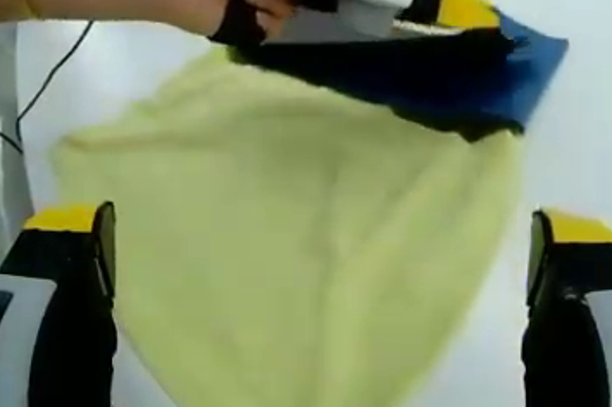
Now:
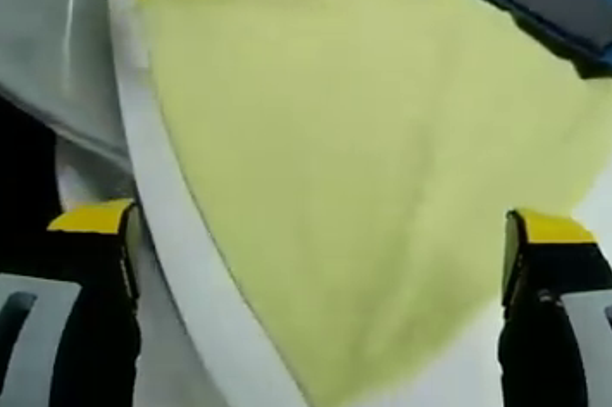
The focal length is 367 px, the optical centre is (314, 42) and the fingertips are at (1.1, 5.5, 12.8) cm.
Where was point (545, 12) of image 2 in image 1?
[423, 90]
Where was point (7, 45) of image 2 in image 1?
out of view
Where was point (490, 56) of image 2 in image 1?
[373, 149]
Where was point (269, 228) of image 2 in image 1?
[196, 356]
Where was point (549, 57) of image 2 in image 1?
[432, 134]
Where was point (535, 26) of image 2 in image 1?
[415, 110]
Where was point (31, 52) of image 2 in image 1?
out of view
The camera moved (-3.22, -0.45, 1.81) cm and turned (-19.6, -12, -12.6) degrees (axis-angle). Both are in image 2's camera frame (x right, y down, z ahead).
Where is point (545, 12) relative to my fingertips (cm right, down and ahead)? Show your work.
Match in image 1: (423, 90)
Lens distortion: too large to triangulate
Depth ≈ 22.2 cm
Right of the camera ≈ 16.4 cm
Down from the camera ≈ -2.1 cm
From the fingertips = (right, down, depth) − fingertips = (16.4, -2.1, 22.2) − (1.1, 5.5, 12.8) = (15.3, -7.6, 9.4) cm
Between the fingers? no
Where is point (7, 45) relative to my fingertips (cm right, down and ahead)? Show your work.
Match in image 1: out of view, so can't triangulate
Depth ≈ 18.5 cm
Right of the camera ≈ -20.9 cm
Down from the camera ≈ 0.2 cm
From the fingertips = (right, down, depth) − fingertips = (-20.9, 0.2, 18.5) − (1.1, 5.5, 12.8) = (-22.0, -5.3, 5.7) cm
Between the fingers? no
